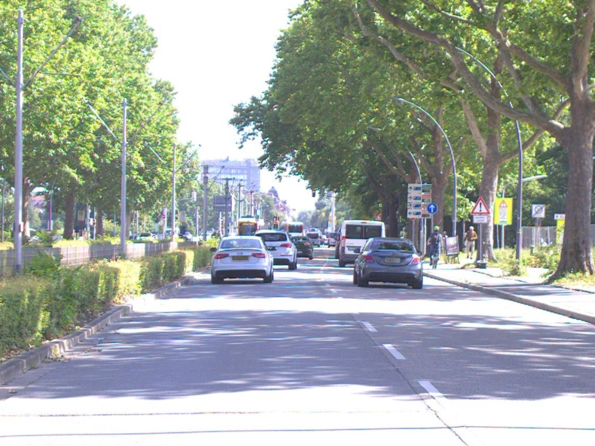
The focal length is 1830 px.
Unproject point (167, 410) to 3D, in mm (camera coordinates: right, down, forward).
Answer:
(-1143, 1633, 15980)

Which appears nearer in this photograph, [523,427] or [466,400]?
[523,427]

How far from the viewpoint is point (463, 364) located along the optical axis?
70.6 feet

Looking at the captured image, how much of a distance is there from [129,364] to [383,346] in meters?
4.71

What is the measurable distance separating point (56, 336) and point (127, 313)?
804 centimetres

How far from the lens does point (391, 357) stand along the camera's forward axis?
22.3 metres

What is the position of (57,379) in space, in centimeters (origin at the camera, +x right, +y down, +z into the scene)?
(-259, 168, 1970)

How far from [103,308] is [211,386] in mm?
11912

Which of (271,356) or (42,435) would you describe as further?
(271,356)

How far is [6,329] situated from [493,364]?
5.78 metres

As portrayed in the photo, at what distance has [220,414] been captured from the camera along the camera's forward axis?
1561 centimetres

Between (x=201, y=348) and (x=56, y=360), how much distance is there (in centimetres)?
316

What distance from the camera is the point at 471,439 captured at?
534 inches

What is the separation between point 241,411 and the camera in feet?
52.3

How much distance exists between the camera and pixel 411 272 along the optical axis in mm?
50313

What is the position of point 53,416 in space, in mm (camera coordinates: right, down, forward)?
(-2074, 1630, 15468)

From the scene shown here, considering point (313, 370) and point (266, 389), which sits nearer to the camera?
point (266, 389)

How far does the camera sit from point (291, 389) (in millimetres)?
17962

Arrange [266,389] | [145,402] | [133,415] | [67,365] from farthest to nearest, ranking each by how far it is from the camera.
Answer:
[67,365]
[266,389]
[145,402]
[133,415]

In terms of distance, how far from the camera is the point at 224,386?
18.2m

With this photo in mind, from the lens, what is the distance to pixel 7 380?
18.0 m

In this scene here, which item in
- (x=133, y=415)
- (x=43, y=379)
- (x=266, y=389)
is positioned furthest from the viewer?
(x=43, y=379)

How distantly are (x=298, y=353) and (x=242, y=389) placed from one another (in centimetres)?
517
